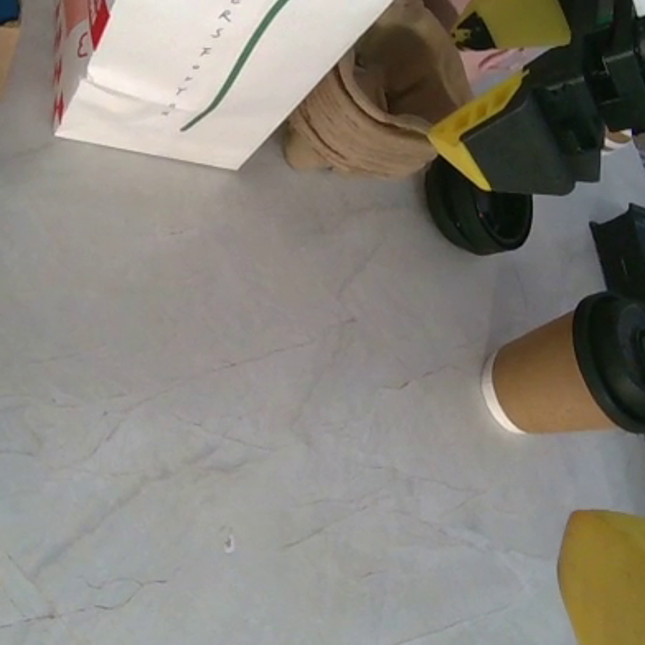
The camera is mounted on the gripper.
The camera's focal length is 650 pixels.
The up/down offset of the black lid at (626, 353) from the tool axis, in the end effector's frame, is 0.119 meters down.
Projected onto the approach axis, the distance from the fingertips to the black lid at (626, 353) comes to 0.255 meters.
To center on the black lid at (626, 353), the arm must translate right.
